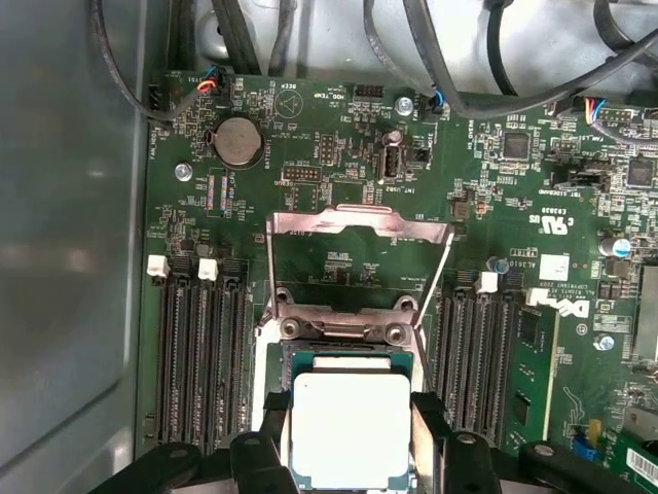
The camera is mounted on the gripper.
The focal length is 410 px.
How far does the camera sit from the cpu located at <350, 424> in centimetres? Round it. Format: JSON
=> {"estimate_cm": 14}
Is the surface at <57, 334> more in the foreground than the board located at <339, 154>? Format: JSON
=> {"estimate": true}
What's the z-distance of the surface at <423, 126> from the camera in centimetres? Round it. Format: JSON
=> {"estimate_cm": 18}
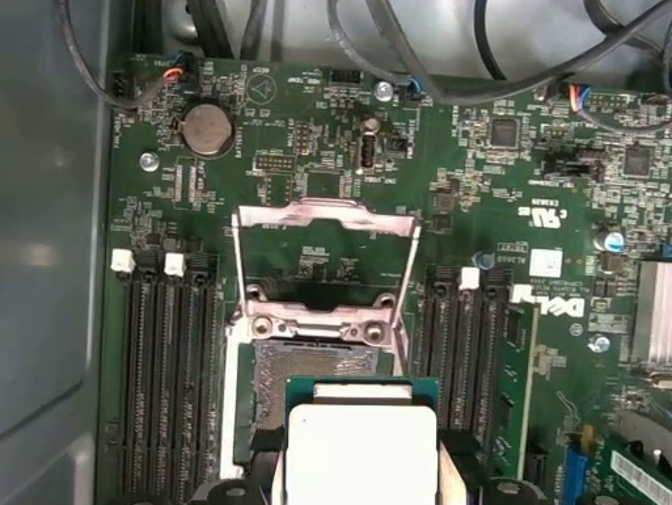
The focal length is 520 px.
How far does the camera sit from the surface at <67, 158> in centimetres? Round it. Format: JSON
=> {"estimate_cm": 19}
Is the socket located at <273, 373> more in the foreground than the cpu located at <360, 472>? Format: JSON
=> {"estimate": false}
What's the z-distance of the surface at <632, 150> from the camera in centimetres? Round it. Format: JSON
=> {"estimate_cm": 22}
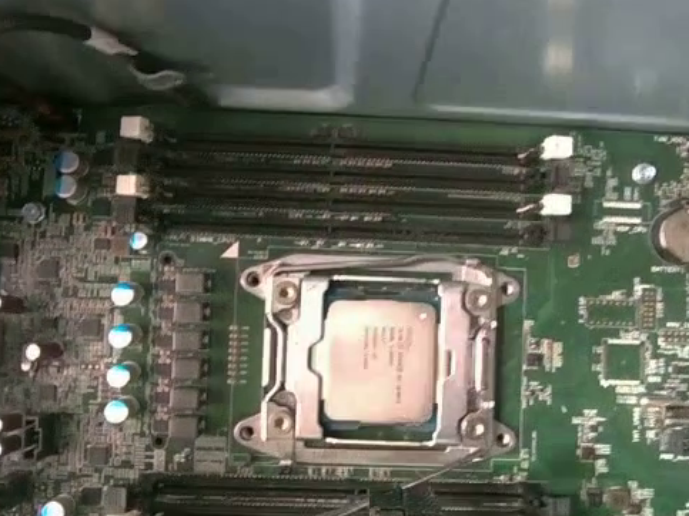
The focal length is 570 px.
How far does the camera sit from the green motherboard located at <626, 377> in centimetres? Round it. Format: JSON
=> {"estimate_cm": 21}
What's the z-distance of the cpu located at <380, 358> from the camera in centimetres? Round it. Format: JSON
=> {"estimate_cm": 20}
